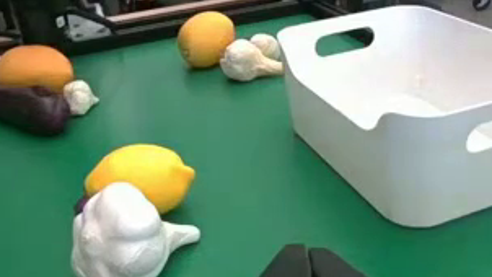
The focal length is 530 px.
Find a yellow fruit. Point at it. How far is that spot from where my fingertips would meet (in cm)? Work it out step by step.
Where the fingertips would meet: pixel (312, 265), depth ≈ 10.9 cm
Yellow fruit: pixel (145, 165), depth ≈ 33.3 cm
Ahead = object depth - fingertip depth = 33.3 - 10.9 = 22.4 cm
Right of the fingertips ≈ -8.3 cm
Down from the fingertips ≈ -2.5 cm
Total distance = sqrt(ahead^2 + right^2 + down^2) = sqrt(22.4^2 + (-8.3)^2 + (-2.5)^2) = 24.0 cm
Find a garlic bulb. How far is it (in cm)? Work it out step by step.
Pixel: (246, 65)
Opposite edges: (220, 60), (271, 60)
Span in the image = 271 - 220 = 51 px
Real span ≈ 5.2 cm
Depth = focal length * real span / span in the image = 530 * 5.2 / 51 = 54.0 cm
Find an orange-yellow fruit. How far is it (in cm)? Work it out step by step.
Pixel: (206, 31)
Opposite edges: (184, 59), (227, 16)
Span in the image = sqrt((227 - 184)^2 + (59 - 16)^2) = 61 px
Real span ≈ 6.7 cm
Depth = focal length * real span / span in the image = 530 * 6.7 / 61 = 58.2 cm
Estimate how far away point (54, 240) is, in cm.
34.2
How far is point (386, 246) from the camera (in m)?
0.311
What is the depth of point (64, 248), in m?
0.333
